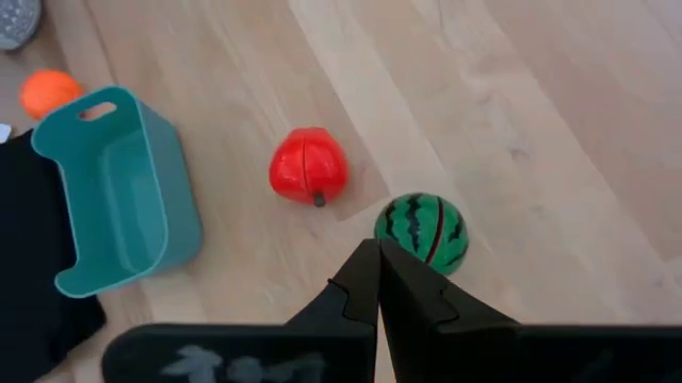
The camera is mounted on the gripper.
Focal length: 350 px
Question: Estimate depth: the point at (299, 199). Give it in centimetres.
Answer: 25.4 centimetres

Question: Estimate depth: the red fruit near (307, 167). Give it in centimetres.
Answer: 23.7 centimetres

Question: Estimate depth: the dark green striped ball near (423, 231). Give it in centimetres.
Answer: 20.9 centimetres

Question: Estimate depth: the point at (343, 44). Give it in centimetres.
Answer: 29.9 centimetres

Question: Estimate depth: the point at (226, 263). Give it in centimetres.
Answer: 29.3 centimetres

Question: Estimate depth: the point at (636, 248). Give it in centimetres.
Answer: 23.4 centimetres

